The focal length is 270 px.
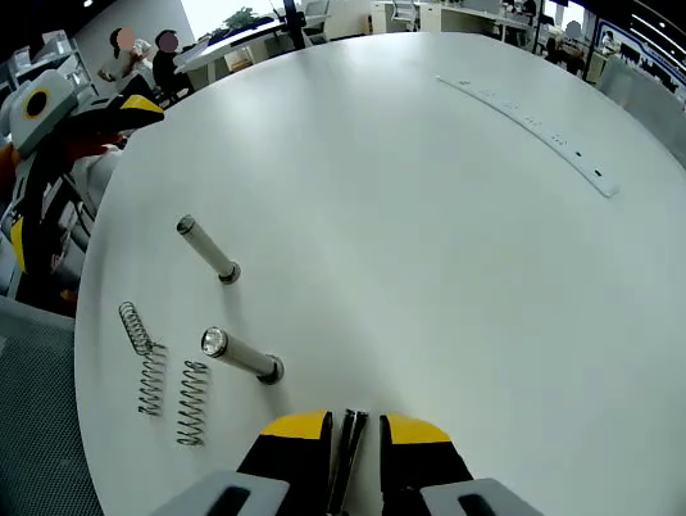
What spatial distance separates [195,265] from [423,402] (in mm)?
188

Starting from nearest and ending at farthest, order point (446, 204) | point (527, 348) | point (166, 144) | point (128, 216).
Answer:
point (527, 348), point (446, 204), point (128, 216), point (166, 144)

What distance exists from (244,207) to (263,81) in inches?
14.60

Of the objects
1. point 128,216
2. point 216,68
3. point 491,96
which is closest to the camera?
point 128,216

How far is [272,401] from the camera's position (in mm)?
132

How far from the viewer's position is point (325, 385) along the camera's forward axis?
0.439 ft

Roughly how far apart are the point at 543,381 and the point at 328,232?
0.559 ft

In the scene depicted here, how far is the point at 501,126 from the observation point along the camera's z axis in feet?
0.827

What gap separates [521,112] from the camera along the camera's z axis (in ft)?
0.898

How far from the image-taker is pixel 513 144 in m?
0.231

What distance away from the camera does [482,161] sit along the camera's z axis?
0.217m

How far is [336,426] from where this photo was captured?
0.121 m

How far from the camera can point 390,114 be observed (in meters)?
0.277

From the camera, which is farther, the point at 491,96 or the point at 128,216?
the point at 491,96

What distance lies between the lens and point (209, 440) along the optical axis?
0.120m

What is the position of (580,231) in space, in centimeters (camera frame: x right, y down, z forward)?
(19.7, -2.8, 16.3)

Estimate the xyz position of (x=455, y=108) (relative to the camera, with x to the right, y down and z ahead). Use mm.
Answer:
(135, -187, 278)

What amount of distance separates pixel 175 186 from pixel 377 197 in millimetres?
233

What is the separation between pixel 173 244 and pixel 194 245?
0.326 ft

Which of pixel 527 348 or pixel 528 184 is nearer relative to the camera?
pixel 527 348

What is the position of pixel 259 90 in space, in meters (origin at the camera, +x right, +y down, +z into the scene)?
(-0.146, -0.298, 0.399)

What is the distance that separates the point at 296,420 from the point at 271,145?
10.44 inches

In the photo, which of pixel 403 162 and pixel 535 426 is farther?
pixel 403 162
